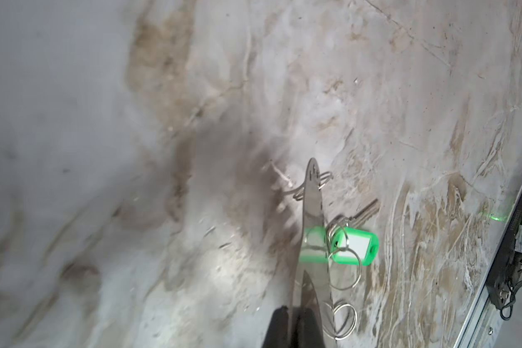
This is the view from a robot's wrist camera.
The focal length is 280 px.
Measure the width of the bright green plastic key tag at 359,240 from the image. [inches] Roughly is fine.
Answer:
1 in.
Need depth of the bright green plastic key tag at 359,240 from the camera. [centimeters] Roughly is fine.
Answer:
19 cm.
